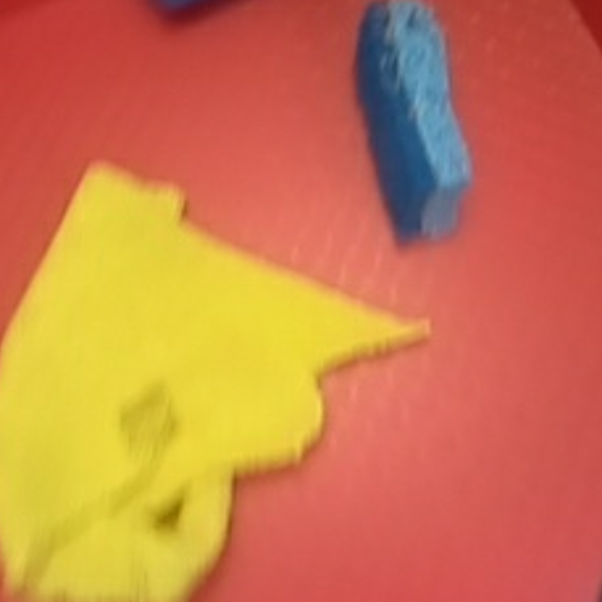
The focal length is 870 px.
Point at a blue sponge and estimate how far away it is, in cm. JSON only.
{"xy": [414, 116], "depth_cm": 25.7}
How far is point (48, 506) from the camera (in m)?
0.231
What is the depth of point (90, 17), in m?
0.301
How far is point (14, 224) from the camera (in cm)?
28.3
